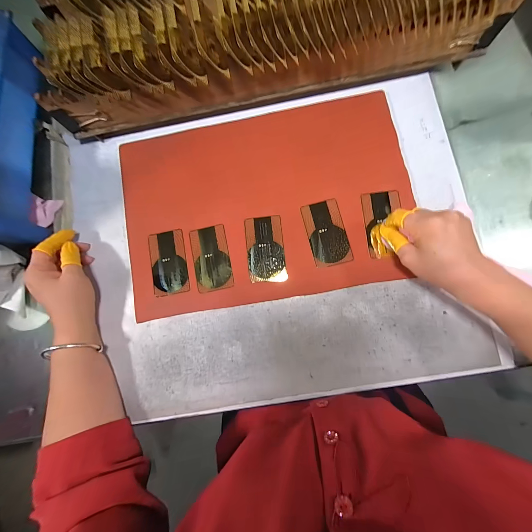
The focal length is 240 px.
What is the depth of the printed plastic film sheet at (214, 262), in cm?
32.2
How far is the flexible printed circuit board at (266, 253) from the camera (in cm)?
31.8
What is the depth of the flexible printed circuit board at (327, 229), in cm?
31.6
